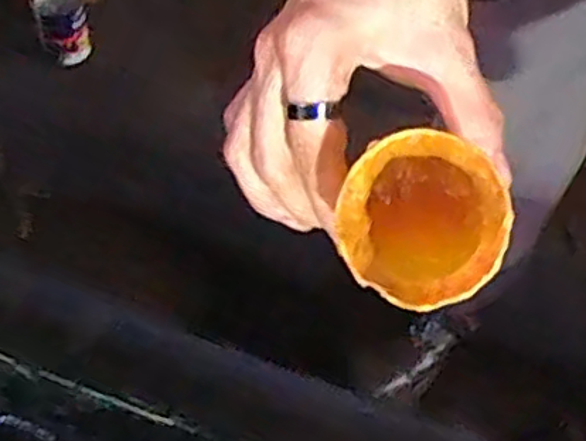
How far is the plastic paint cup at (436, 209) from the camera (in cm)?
30.2
